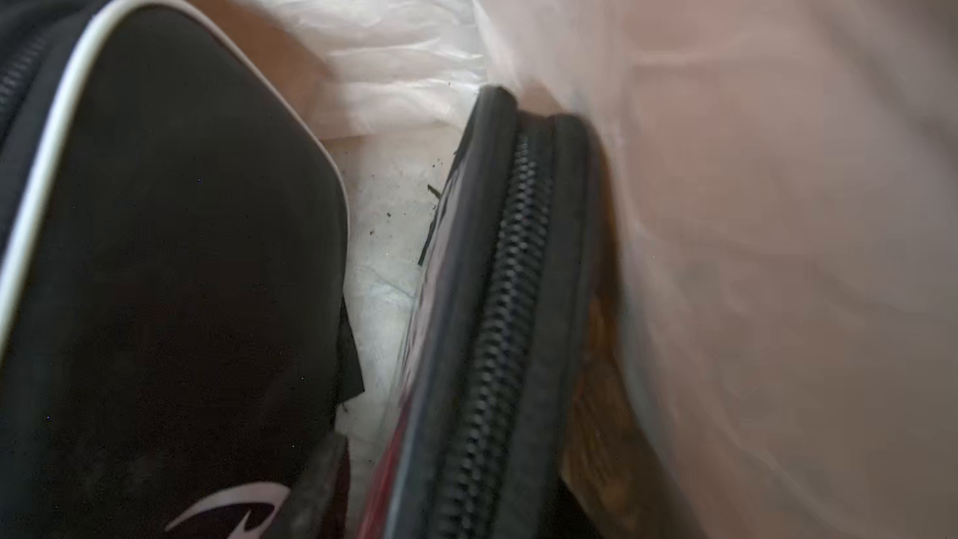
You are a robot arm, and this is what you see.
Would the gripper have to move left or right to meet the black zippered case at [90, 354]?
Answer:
left
